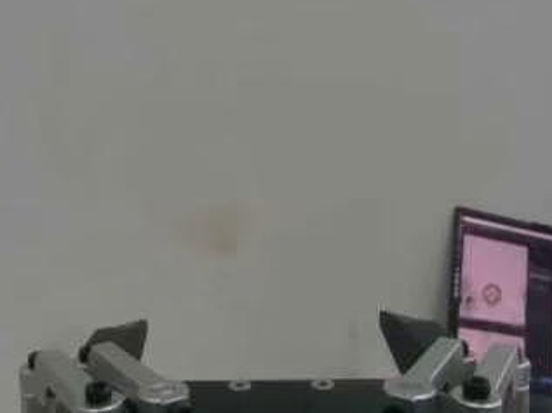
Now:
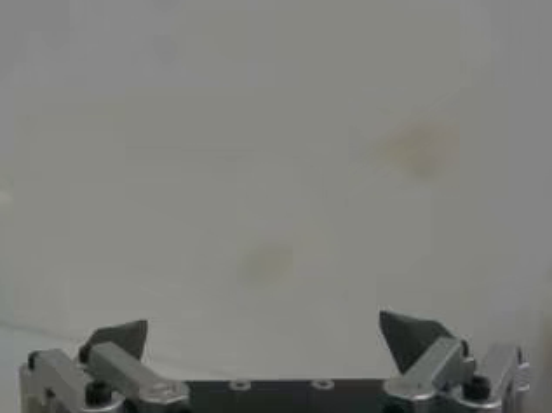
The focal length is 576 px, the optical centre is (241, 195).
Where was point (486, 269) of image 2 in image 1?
[287, 334]
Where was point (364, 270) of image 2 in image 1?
[169, 346]
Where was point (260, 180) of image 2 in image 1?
[58, 265]
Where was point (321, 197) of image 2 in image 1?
[122, 278]
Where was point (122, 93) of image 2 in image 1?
out of view
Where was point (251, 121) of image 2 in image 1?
[47, 206]
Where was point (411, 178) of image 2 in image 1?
[210, 253]
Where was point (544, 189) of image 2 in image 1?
[335, 255]
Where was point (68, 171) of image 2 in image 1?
out of view
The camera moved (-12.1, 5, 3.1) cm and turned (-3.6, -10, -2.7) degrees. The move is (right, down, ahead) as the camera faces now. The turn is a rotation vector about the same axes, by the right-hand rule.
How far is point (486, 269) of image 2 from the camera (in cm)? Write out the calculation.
Match in image 1: (287, 334)
Lens distortion: small
With the camera's turn undone = (287, 334) rotated by (3.6, 10, 2.7) degrees = (383, 304)
Disparity in x = 383 − 486 = -103 px
Pixels from centre = 383 − 241 = 142 px
Depth = (focal length × move right − pixels from centre × move ahead) ÷ disparity = (576 × (-12.1) − 142 × 3.1) ÷ (-103) = (-6969.6 − 440.2) ÷ (-103) = -7409.8 ÷ (-103) = 71.9 cm
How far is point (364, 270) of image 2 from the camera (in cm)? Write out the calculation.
Match in image 1: (169, 346)
Lens distortion: small
With the camera's turn undone = (169, 346) rotated by (3.6, 10, 2.7) degrees = (264, 306)
Disparity in x = 264 − 364 = -100 px
Pixels from centre = 264 − 241 = 23 px
Depth = (focal length × move right − pixels from centre × move ahead) ÷ disparity = (576 × (-12.1) − 23 × 3.1) ÷ (-100) = (-6969.6 − 71.3) ÷ (-100) = -7040.9 ÷ (-100) = 70.4 cm
